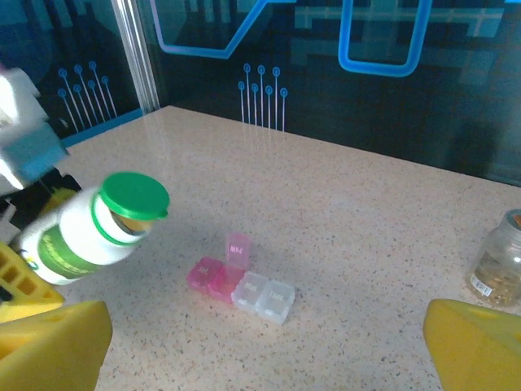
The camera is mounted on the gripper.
Is the green cap @ (134, 195) farther from the left or right edge of the photo? Answer: right
To make the centring error on the bottle @ (100, 226) worse, should the camera be rotated right or left? Answer: right
